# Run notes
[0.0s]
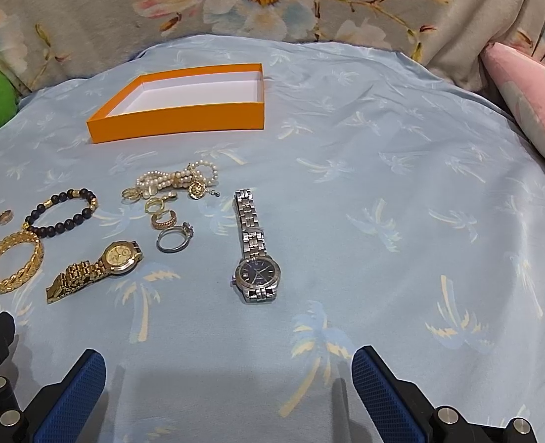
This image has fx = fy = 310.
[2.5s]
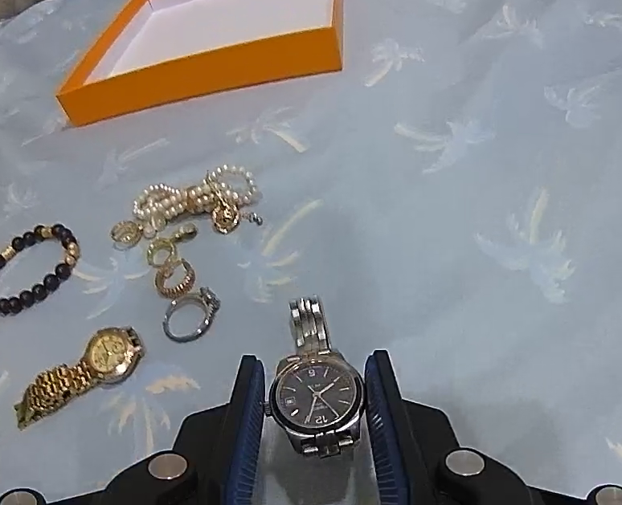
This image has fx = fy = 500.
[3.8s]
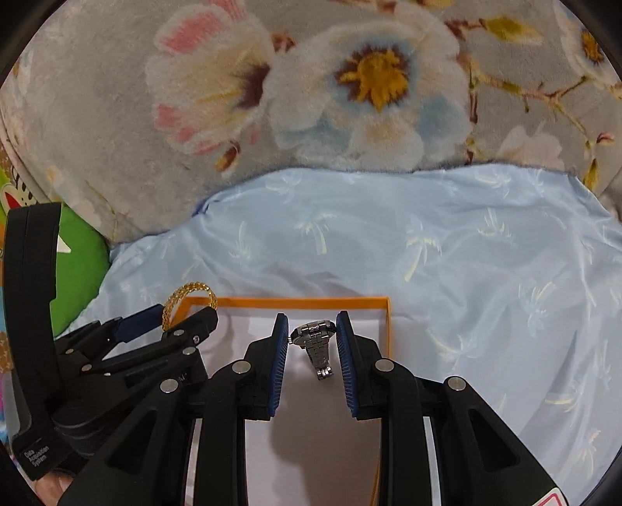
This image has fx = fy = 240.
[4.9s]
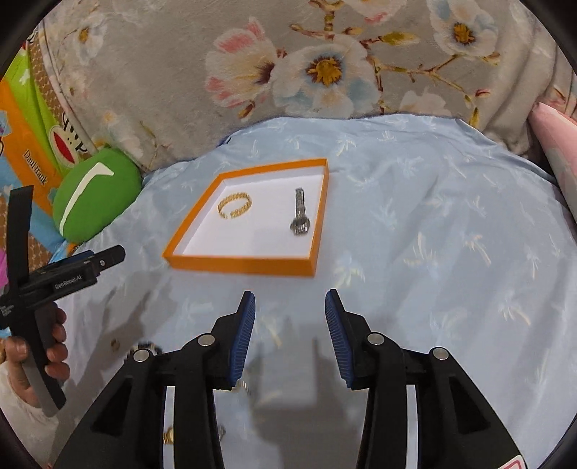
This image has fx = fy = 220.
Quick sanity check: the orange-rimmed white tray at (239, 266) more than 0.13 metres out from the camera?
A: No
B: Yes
B
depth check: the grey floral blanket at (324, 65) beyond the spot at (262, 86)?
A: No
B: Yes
A
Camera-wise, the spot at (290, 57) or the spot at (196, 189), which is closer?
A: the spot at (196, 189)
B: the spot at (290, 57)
B
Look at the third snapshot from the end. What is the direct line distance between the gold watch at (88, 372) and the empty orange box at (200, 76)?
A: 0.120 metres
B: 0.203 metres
B
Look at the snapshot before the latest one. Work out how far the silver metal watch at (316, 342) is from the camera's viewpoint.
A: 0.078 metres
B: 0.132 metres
B
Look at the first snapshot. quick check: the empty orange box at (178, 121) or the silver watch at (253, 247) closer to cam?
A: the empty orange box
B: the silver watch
B
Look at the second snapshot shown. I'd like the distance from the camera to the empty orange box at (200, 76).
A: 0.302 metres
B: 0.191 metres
A
